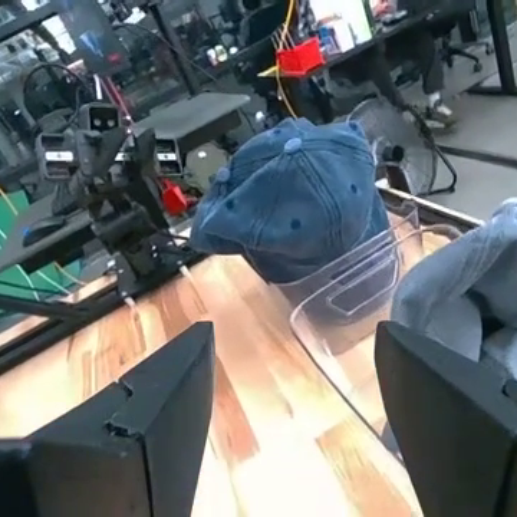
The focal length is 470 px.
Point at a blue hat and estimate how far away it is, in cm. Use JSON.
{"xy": [289, 210], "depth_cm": 43.0}
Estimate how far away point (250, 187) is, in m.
0.435
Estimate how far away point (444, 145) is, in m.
2.977
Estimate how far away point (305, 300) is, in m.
0.408
